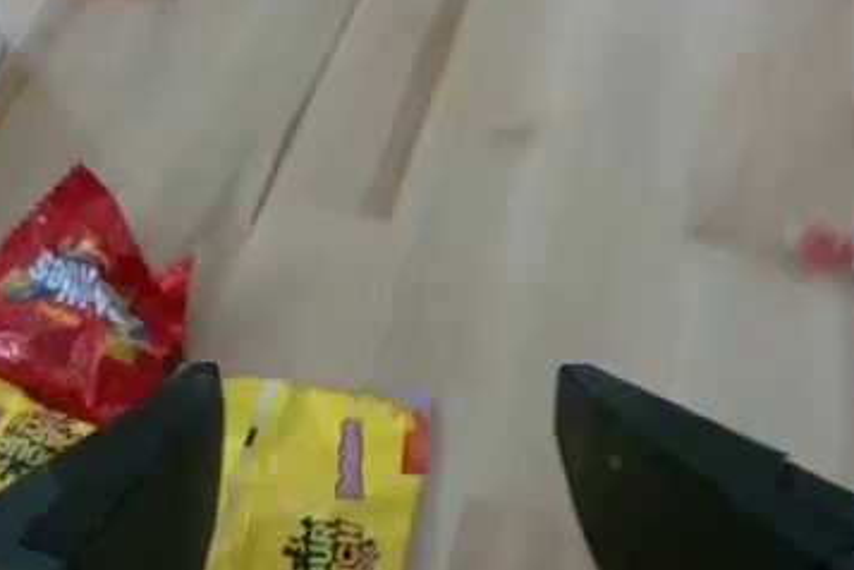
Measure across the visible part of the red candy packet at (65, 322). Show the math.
Actual size ≈ 5.5 cm
Opposite edges: (13, 382), (135, 244)
Apparent size = √((135 − 13)² + (382 − 244)²) = 184 px
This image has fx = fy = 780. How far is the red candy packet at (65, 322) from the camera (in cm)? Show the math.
Depth = focal length × actual size ÷ apparent size = 780 × 5.5 ÷ 184 = 23.3 cm
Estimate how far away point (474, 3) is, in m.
0.300
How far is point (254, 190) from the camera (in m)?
0.267
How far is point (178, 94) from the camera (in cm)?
29.8
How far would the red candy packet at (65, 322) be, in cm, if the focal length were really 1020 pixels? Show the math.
Depth = focal length × actual size ÷ apparent size = 1020 × 5.5 ÷ 184 = 30.5 cm
